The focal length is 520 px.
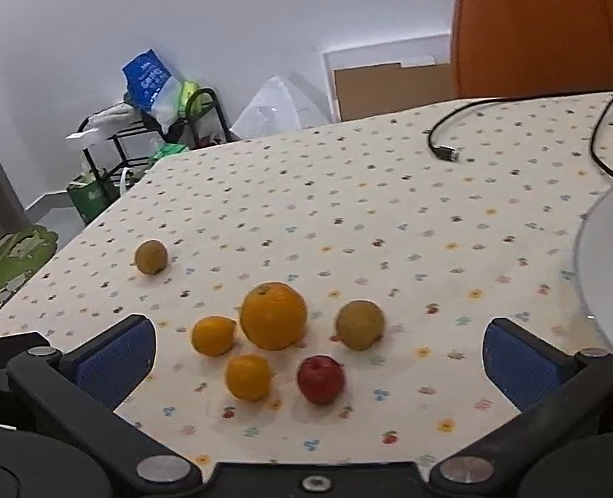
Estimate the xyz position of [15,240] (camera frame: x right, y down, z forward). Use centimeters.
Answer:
(-158.1, -1.4, 249.8)

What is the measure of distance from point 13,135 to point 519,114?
277.7 cm

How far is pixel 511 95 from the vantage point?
51.2 cm

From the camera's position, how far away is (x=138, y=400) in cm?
28.8

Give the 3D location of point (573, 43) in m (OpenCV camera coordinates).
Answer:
(0.324, -0.242, 0.530)

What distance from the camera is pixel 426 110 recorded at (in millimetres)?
507

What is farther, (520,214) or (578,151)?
(578,151)

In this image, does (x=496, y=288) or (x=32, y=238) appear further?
(x=32, y=238)

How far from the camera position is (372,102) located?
66.93 inches

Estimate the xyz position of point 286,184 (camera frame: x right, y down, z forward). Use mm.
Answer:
(-18, -59, 467)

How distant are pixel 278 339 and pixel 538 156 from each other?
0.832 feet

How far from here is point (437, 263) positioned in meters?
0.32

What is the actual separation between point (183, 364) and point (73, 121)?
7.726 feet

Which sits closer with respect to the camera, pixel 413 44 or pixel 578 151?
pixel 578 151

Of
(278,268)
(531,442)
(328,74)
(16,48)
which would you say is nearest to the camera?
(531,442)

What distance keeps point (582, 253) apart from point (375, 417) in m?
0.13

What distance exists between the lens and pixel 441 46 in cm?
155.4

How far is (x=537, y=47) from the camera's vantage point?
0.52 meters

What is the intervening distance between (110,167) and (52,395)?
94.14 inches

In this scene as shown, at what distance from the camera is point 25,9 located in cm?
199.4

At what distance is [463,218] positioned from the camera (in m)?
0.35

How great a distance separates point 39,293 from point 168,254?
0.434ft

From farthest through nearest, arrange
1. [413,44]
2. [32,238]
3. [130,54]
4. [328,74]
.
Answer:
[32,238]
[130,54]
[328,74]
[413,44]
